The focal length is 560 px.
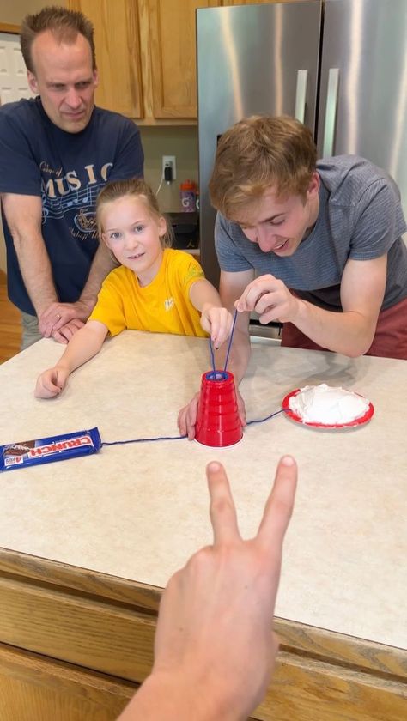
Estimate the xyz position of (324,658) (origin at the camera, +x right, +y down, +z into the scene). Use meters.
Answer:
(0.15, 0.37, 0.70)

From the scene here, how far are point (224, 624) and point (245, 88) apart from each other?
2.39 meters

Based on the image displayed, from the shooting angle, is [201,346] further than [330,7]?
No

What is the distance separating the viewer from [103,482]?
2.96 ft

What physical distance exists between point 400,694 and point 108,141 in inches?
66.6

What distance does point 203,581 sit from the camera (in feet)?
1.56

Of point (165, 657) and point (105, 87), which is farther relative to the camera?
point (105, 87)

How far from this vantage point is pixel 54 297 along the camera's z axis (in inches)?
69.3

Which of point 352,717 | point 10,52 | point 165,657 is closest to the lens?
point 165,657

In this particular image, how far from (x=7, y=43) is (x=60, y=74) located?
104 inches

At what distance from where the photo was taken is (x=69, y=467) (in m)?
0.95

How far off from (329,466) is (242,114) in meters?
1.98

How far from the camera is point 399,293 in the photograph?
1.51 metres

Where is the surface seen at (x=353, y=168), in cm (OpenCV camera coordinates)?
(32, -42, 121)

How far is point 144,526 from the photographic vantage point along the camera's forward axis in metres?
0.80

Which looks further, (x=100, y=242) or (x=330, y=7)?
(x=330, y=7)

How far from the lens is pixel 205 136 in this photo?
2.53 metres

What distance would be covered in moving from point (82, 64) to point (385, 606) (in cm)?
162

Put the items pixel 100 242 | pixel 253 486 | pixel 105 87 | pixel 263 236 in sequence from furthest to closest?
pixel 105 87 > pixel 100 242 > pixel 263 236 > pixel 253 486

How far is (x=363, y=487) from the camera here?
0.87 m

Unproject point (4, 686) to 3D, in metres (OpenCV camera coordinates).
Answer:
(-0.34, 0.56, 0.96)

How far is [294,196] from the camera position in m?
1.06

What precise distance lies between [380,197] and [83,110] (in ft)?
3.31
